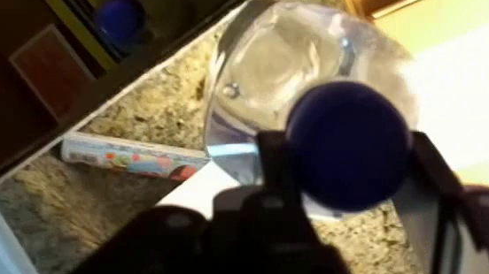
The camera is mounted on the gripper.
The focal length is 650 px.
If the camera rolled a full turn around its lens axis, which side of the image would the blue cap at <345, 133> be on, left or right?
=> right
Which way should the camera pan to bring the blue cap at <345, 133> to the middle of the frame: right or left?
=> right
